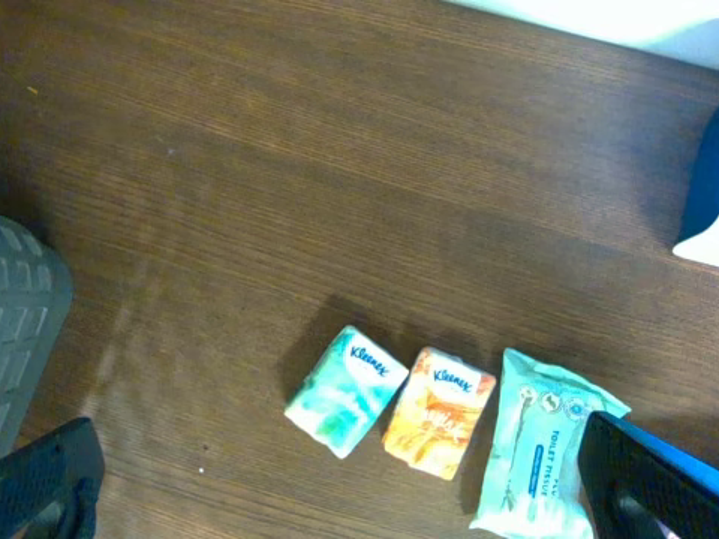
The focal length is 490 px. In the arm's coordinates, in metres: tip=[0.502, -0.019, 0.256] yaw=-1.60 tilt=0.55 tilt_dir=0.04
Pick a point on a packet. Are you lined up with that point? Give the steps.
Packet: at (448, 390)
Going straight down, the gripper lands at: (359, 353)
Error right in the picture ≈ 0.061 m
Error up in the picture ≈ -0.023 m
Picture right, in the arm's axes = (cos(yaw), sin(yaw)) = (cos(-1.60), sin(-1.60)) = (-0.029, -1.000)
Picture up, in the arm's axes = (-sin(yaw), cos(yaw)) = (1.000, -0.029)
Move = error right × picture right + error up × picture up = 0.061 × (-0.029, -1.000) + (-0.023) × (1.000, -0.029) = (-0.025, -0.060) m
Goal = tip + move = (0.502, -0.019) + (-0.025, -0.060) = (0.477, -0.079) m
Distance to move = √((-0.025)² + (-0.060)²) = 0.065 m
Lined up (within 0.02 m)? 0.065 ≥ 0.02, so no
